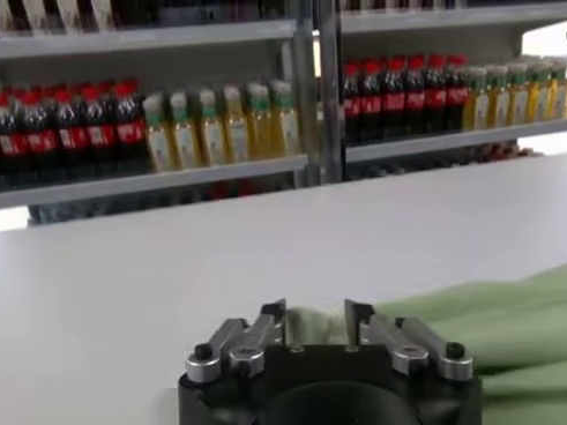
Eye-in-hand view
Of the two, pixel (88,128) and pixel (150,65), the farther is pixel (150,65).
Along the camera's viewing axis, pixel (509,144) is 144.5 centimeters out.
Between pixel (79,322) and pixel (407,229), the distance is 34.0 centimeters.
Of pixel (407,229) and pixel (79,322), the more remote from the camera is pixel (407,229).
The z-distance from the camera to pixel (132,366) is 26.6 centimeters.
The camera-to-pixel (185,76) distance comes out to 129.8 centimeters.
